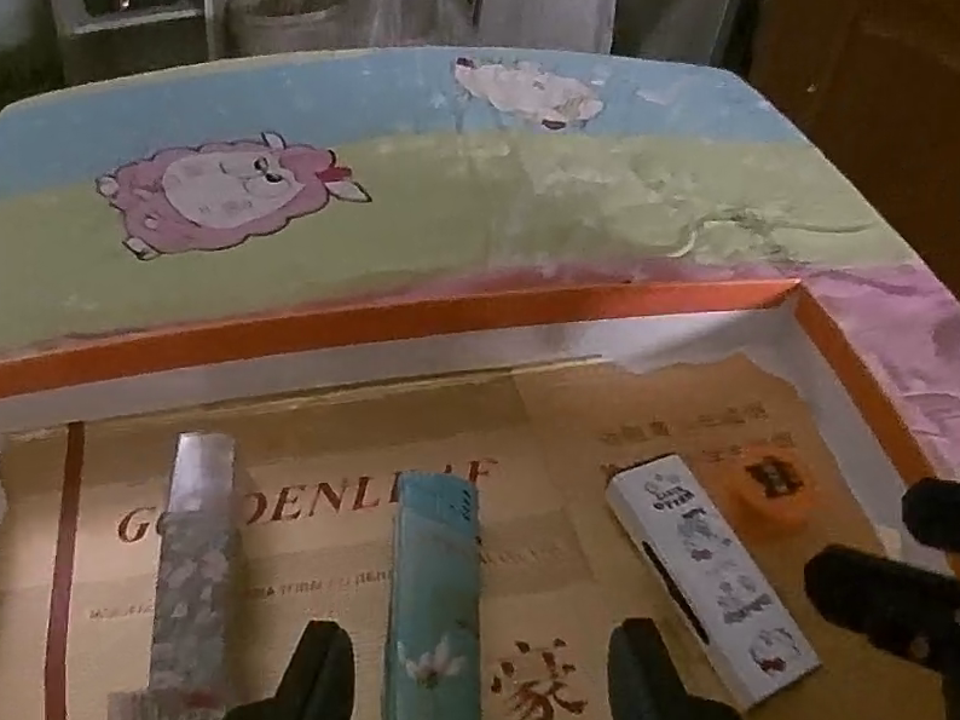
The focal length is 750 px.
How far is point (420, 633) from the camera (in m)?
0.175
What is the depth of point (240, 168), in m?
0.335
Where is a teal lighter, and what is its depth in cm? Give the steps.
Position in the image: (431, 680)
Endpoints: (387, 629), (478, 629)
Span in the image = 478 - 387 = 91 px
Real span ~ 2.2 cm
Depth = focal length * real span / span in the image = 750 * 2.2 / 91 = 18.1 cm
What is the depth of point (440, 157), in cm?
35.1
